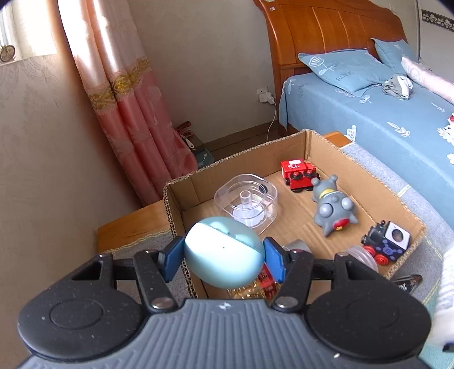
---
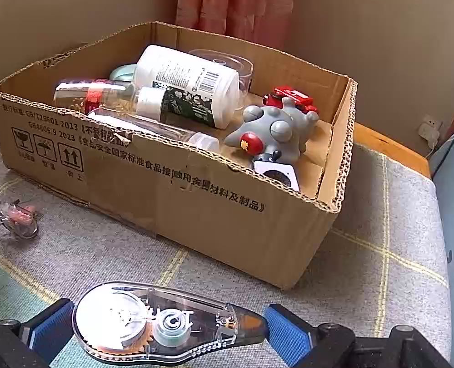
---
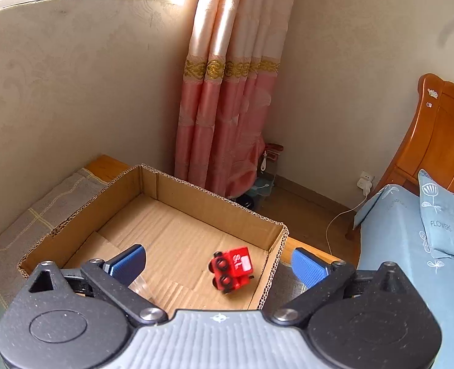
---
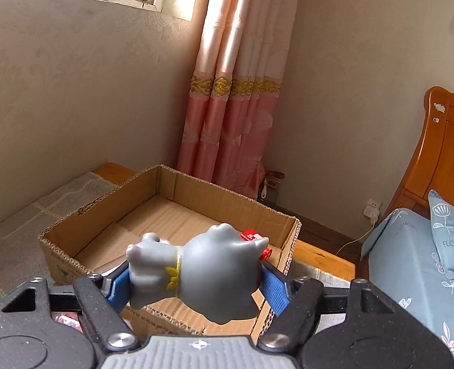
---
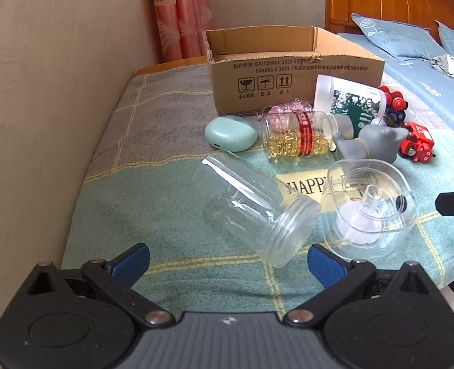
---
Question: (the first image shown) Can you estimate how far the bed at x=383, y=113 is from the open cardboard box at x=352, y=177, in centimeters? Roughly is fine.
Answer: 70 centimetres

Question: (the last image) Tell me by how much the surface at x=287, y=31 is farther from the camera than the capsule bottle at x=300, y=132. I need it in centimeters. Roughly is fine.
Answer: 22 centimetres

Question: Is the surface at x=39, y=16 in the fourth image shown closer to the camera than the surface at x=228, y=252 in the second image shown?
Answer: no

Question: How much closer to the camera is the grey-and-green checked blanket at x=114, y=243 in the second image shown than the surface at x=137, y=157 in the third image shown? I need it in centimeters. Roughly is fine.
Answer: 41 centimetres

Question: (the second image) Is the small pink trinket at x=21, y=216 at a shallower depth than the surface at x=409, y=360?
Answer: no

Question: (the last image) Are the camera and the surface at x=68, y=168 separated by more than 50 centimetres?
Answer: no

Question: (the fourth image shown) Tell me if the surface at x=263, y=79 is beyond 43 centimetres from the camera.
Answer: yes

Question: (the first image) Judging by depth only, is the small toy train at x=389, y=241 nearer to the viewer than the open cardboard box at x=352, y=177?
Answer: yes

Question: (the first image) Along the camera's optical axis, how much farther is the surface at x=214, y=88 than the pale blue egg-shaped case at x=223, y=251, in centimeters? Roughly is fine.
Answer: 106 centimetres

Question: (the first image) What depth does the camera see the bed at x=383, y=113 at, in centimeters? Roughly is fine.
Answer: 66 centimetres

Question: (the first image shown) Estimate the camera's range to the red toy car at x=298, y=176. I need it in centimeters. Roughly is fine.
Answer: 29 centimetres

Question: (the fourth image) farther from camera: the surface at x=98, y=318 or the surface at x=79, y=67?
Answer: the surface at x=79, y=67

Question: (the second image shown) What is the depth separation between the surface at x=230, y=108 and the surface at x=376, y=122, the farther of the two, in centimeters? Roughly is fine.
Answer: 104 centimetres

